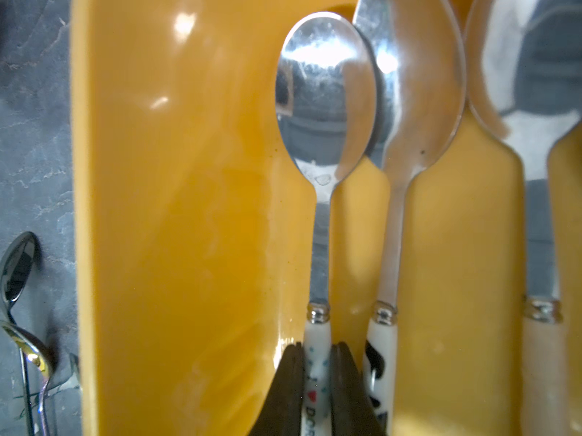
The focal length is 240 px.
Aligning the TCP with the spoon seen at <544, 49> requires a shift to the right.
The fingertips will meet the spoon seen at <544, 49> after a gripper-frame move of 54 mm to the right, 95 mm up and 7 mm forward.
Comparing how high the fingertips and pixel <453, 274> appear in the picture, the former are lower.
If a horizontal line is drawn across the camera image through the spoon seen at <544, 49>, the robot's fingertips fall below it.
